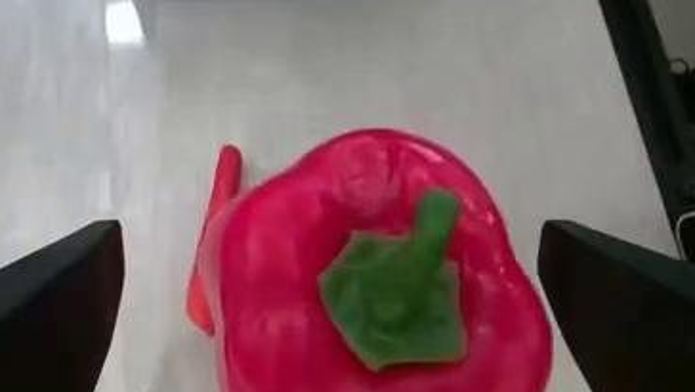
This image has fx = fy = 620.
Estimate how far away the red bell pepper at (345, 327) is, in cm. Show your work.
Actual size ≈ 6.1 cm
Endpoints: (222, 390), (509, 246)
Size in the image = √((509 − 222)² + (390 − 246)²) = 321 px
Distance from the camera = focal length × actual size / size in the image = 620 × 6.1 / 321 = 11.8 cm
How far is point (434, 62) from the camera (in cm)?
20.8
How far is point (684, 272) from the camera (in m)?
0.082
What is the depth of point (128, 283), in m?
0.193
